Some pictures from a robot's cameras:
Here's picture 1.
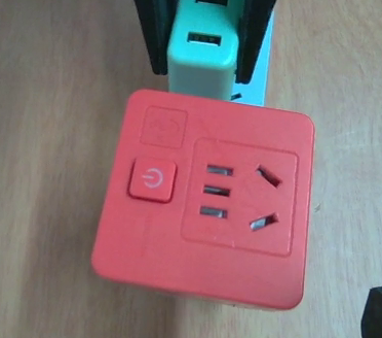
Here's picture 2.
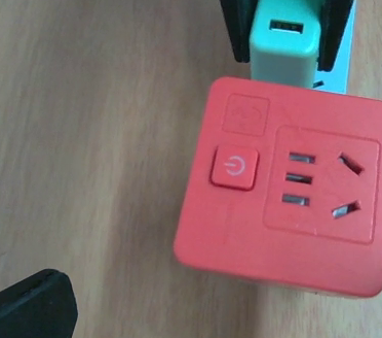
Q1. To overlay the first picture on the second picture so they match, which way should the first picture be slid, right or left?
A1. right

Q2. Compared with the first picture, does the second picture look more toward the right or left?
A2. left

